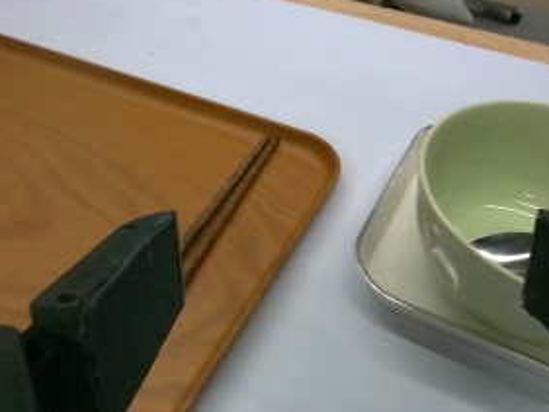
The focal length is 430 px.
Q: Tell me how far into the scene the spot at pixel (444, 69) sits, measured from the camera. Use centimetres.
A: 35.3
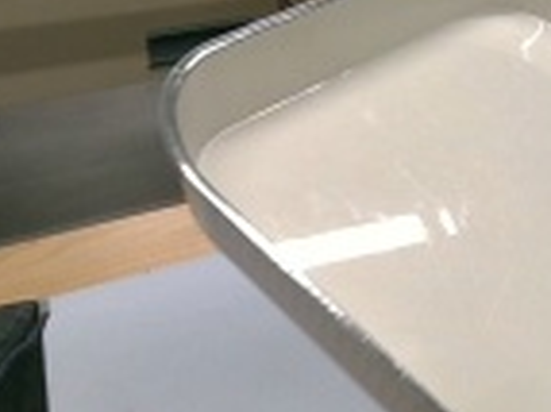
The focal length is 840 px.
Q: Tell me how far into the scene the spot at pixel (1, 352) sits, measured from the camera. Use centimetres.
A: 8.5
